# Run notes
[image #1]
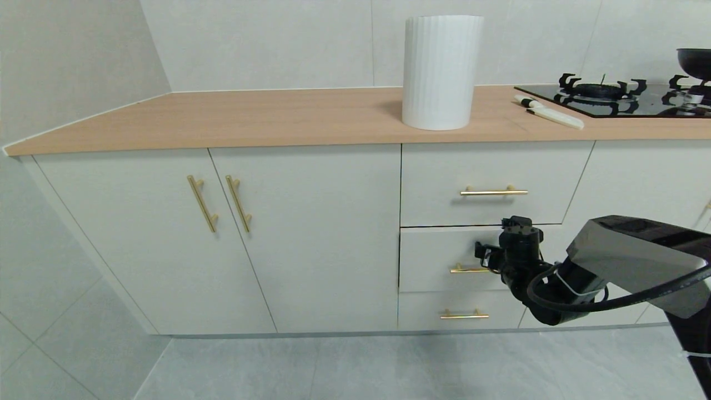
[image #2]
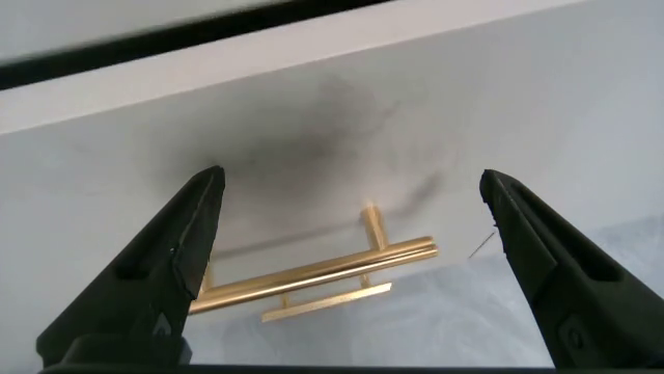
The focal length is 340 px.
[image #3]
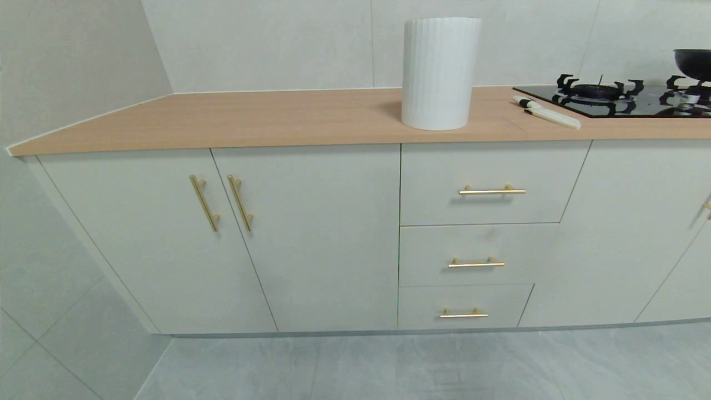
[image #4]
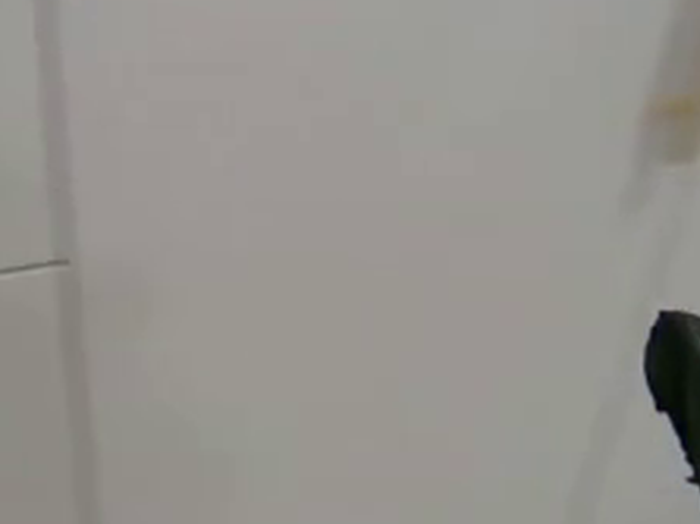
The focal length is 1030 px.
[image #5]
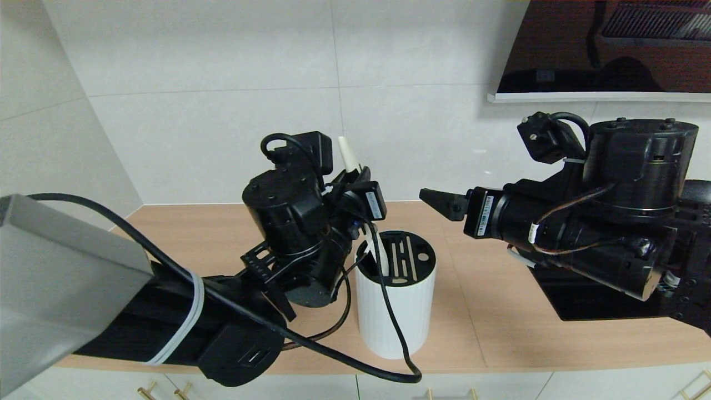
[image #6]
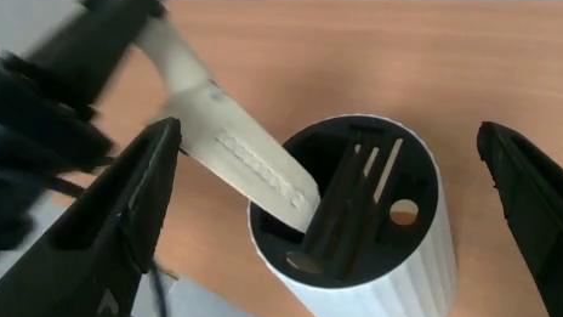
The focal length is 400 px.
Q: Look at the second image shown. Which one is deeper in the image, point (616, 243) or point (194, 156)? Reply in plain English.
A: Point (616, 243).
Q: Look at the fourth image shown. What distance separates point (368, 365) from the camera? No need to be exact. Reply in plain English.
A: It's roughly 70 cm from the lens.
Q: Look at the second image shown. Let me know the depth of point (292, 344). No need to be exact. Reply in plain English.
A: About 57 cm from the camera.
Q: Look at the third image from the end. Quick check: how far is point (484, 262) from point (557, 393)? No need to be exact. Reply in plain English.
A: It comes to 17 cm.
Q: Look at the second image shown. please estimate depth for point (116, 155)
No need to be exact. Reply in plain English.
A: 12 cm.
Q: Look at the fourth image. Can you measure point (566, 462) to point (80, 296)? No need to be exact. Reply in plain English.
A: The distance is about 48 cm.
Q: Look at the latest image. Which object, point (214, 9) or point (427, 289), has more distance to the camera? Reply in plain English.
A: Point (214, 9) is the more distant one.
